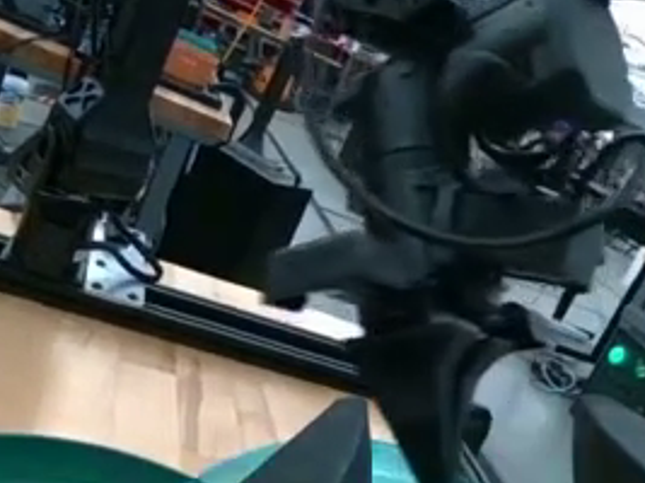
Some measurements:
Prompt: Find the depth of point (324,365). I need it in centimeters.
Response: 73.9 cm

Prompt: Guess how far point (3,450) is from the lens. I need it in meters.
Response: 0.397 m

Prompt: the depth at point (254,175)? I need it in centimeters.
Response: 276.8 cm

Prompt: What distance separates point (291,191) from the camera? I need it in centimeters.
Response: 282.2 cm

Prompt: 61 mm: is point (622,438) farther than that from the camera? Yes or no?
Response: yes

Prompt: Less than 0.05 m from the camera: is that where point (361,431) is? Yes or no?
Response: no

